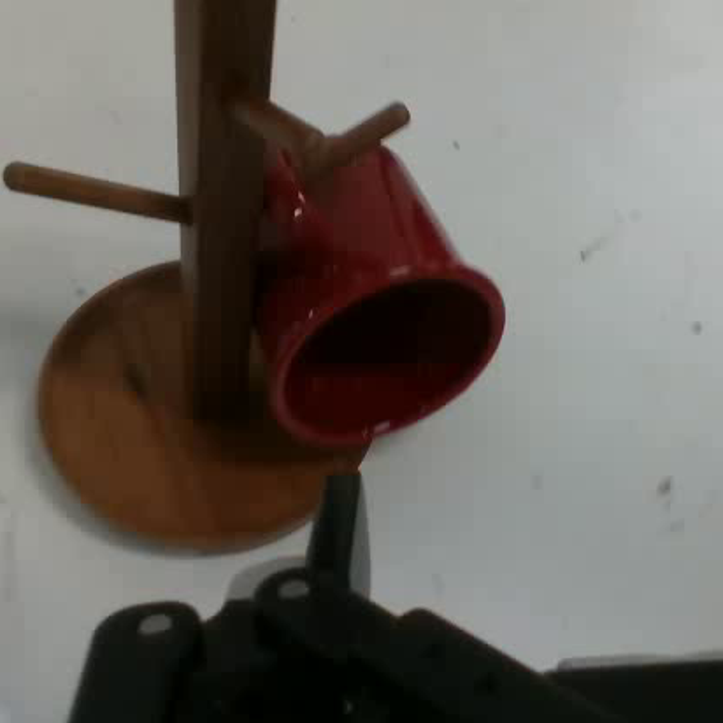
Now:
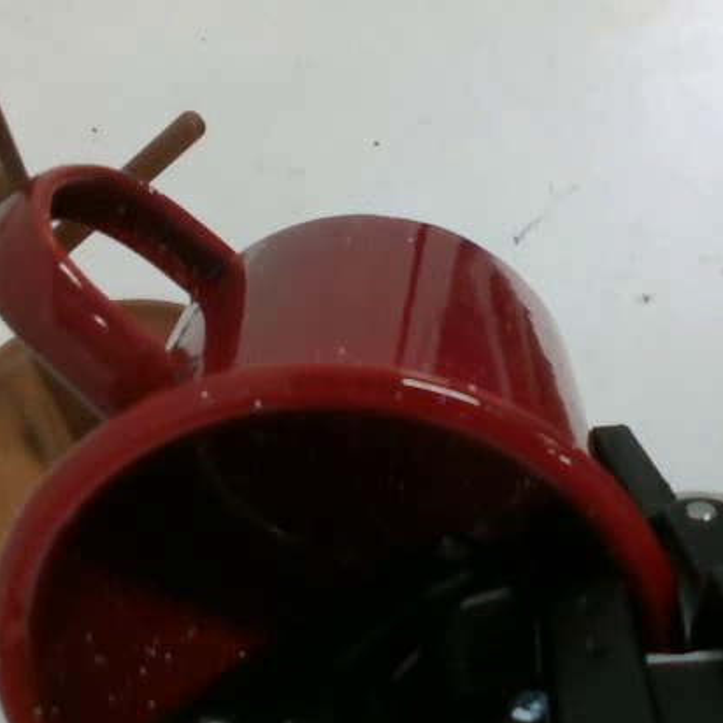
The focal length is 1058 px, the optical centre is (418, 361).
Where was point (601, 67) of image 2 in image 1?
[661, 107]
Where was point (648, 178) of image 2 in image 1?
[701, 216]
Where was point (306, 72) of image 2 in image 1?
[390, 67]
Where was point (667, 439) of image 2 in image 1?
[712, 456]
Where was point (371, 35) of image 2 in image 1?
[452, 42]
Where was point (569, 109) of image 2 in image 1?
[632, 142]
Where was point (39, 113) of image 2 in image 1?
[132, 63]
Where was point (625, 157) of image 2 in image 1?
[681, 194]
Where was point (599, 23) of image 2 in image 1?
[661, 66]
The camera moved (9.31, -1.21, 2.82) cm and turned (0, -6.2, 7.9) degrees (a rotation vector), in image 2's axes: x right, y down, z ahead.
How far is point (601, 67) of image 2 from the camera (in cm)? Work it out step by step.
Match in image 1: (661, 107)
Lens distortion: small
Without the rotation = (661, 107) rotated by (0, 6.2, -7.9) degrees = (746, 60)
Shift in x = 746 - 601 = 145 px
Pixels from centre = 746 - 418 = 328 px
Depth = (focal length * move right - pixels from centre * move ahead) / shift = (1058 * 9.31 - 328 * 2.82) / 145 = (9849.98 - 924.96) / 145 = 8925.02 / 145 = 61.6 cm
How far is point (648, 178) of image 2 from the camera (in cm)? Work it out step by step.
Match in image 1: (701, 216)
Lens distortion: small
Without the rotation = (701, 216) rotated by (0, 6.2, -7.9) degrees = (804, 164)
Shift in x = 804 - 648 = 156 px
Pixels from centre = 804 - 418 = 386 px
Depth = (focal length * move right - pixels from centre * move ahead) / shift = (1058 * 9.31 - 386 * 2.82) / 156 = (9849.98 - 1088.52) / 156 = 8761.46 / 156 = 56.2 cm
